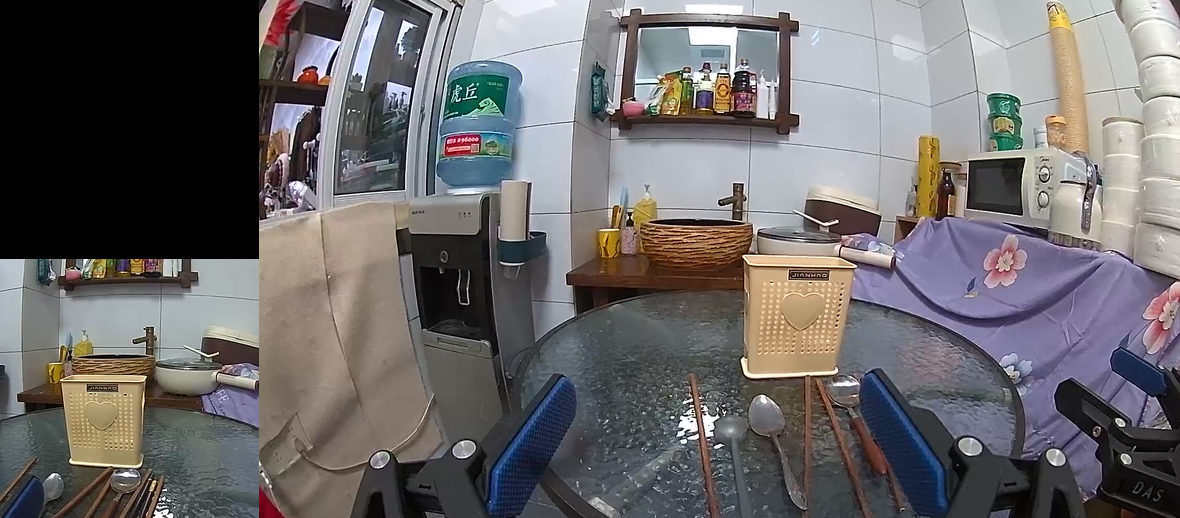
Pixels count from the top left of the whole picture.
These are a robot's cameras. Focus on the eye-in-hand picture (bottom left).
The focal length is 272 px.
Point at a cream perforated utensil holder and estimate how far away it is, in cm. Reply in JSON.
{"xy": [104, 427], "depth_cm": 45.5}
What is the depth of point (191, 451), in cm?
55.1
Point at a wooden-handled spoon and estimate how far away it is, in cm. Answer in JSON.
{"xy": [117, 500], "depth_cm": 35.7}
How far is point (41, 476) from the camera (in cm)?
42.7
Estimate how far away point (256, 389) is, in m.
0.939
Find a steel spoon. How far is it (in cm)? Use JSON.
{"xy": [51, 491], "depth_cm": 35.7}
